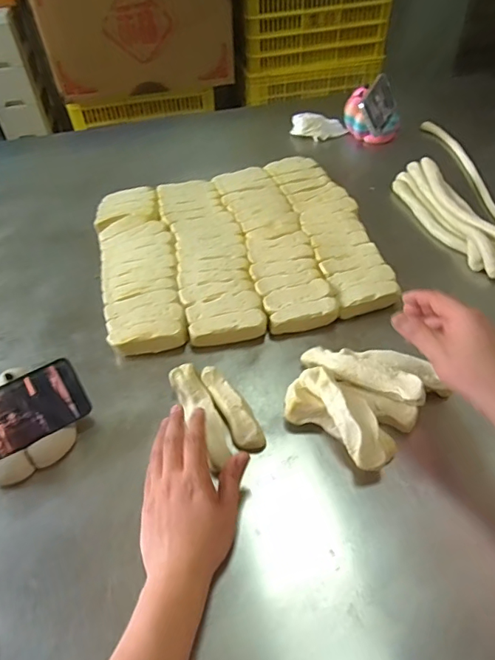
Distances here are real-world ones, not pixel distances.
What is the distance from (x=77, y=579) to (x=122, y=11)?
188.8 centimetres

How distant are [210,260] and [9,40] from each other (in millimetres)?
1840

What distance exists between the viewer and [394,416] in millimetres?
562

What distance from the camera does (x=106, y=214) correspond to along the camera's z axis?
0.82 metres

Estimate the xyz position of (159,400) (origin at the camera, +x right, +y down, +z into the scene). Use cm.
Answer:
(-11.5, 9.2, 61.7)

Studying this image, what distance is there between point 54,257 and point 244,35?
1.57 meters

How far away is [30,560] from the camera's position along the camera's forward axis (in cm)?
49.9

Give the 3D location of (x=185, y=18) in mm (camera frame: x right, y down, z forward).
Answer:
(-230, -1162, 1762)

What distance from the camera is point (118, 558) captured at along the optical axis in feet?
1.61

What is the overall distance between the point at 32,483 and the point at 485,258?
0.70 metres

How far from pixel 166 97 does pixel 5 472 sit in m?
1.88

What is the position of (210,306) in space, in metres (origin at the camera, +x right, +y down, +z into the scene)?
(-0.052, -0.034, 0.665)

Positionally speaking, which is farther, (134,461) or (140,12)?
(140,12)

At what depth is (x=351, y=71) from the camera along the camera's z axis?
2.02 m

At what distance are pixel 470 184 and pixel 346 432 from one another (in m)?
0.61

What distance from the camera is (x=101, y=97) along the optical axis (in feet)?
6.43

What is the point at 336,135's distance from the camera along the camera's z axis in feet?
3.37

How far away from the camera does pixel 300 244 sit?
0.73 m

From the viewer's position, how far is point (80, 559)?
49.4 cm

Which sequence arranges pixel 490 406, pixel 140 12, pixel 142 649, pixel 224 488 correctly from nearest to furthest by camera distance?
pixel 142 649 → pixel 490 406 → pixel 224 488 → pixel 140 12

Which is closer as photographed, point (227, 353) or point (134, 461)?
point (134, 461)

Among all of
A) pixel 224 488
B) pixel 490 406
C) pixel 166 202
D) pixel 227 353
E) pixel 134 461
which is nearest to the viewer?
pixel 490 406

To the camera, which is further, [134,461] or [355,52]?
[355,52]
